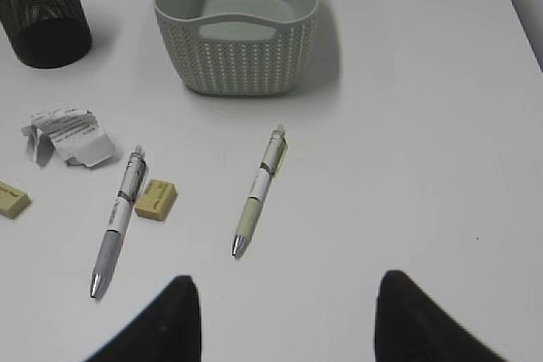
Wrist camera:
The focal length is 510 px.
**Question:** can u tell if the basket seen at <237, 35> is left or right of gripper
Answer in a sentence.
**Answer:** Measured against the claw, the basket lies left.

**Question:** Compute the lateral displacement of the eraser seen at <1, 198> from the center of the fingertips. Answer in meters. Answer in a sentence.
**Answer:** The off-center distance of the eraser seen at <1, 198> from the gripper centerline is 0.222 m to the left.

**Question:** Is the grey pen seen at <136, 167> leftwards compared to the claw? (yes/no)
**Answer:** yes

**Question:** What's the remaining forward stroke to the basket, in meters? Answer in a sentence.
**Answer:** Ignoring sideways offset, the basket is ahead of the fingertips along the gripper's pointing direction by 0.386 m.

**Question:** In the gripper frame, how far must I translate up or down so I'm aligned with the basket, in meters? Answer in a sentence.
**Answer:** For the arm to point straight at the basket, its up/down shift in the gripper's own frame is 0.025 m up.

